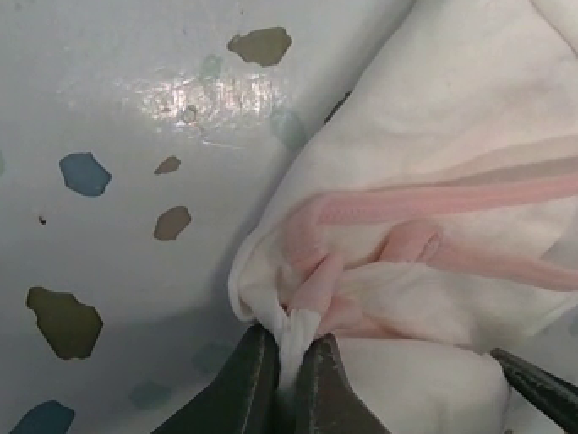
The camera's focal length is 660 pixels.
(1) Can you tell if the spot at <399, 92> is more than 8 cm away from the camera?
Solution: yes
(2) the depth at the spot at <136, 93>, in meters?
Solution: 0.122
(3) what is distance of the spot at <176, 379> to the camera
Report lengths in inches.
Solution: 5.9
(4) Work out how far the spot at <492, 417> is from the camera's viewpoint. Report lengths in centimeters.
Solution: 16.6
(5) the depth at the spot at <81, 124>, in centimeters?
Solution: 11.9
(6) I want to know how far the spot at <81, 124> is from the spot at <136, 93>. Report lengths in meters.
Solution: 0.011
